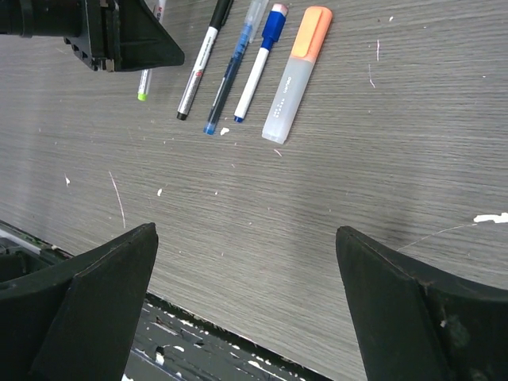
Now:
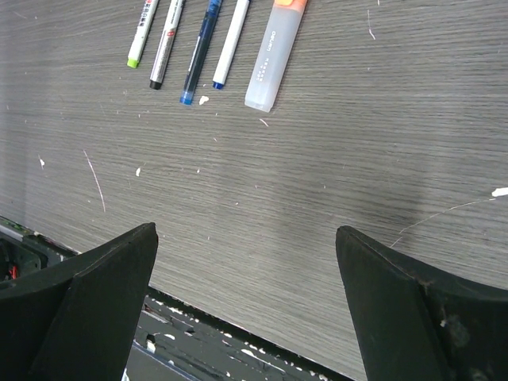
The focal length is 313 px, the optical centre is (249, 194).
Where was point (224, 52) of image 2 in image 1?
[245, 92]
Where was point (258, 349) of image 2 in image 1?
[264, 361]
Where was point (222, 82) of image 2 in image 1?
[242, 116]
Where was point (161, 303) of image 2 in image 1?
[173, 316]
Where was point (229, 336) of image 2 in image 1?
[237, 347]
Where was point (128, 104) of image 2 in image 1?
[154, 131]
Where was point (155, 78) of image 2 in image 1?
[182, 111]
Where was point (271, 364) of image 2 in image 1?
[275, 375]
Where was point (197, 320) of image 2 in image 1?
[206, 332]
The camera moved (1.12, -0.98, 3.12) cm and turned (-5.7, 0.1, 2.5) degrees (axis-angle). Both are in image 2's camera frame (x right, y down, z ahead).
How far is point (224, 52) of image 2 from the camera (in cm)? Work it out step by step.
Match in image 1: (245, 92)
Lens distortion: small
With the camera's turn undone = (245, 92) rotated by (5.7, -0.1, -2.5) degrees = (239, 57)
Disparity in x = 239 − 224 = 15 px
Pixels from centre = 239 − 249 = -10 px
Depth = (focal length × move right − pixels from centre × move ahead) / disparity = (313 × 1.12 − (-10) × 3.12) / 15 = (350.56 − (-31.2)) / 15 = 381.76 / 15 = 25.5 cm
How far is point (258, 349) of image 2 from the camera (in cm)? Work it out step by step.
Match in image 1: (264, 361)
Lens distortion: small
With the camera's turn undone = (264, 361) rotated by (5.7, -0.1, -2.5) degrees = (269, 322)
Disparity in y = 322 − 349 = -27 px
Pixels from centre = 322 − 194 = 128 px
Depth = (focal length × move down − pixels from centre × move ahead) / disparity = (313 × (-0.98) − 128 × 3.12) / (-27) = (-306.74 − 399.36) / (-27) = -706.1 / (-27) = 26.2 cm
